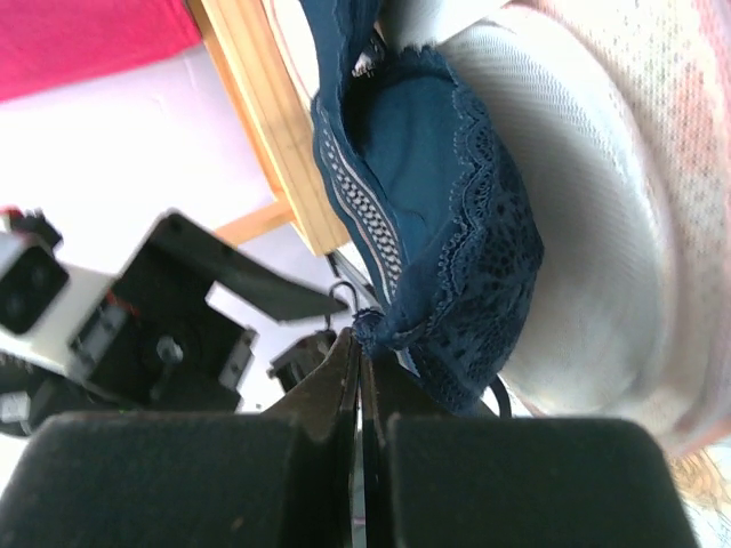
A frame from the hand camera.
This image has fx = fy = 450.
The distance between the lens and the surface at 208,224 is 28.6in.
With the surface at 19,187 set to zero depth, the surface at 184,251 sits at -14.4in.
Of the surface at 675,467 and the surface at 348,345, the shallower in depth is the surface at 348,345.
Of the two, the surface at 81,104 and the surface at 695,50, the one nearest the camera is the surface at 695,50.
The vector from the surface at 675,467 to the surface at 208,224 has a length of 27.3in.
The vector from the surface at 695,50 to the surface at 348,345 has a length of 3.9in.
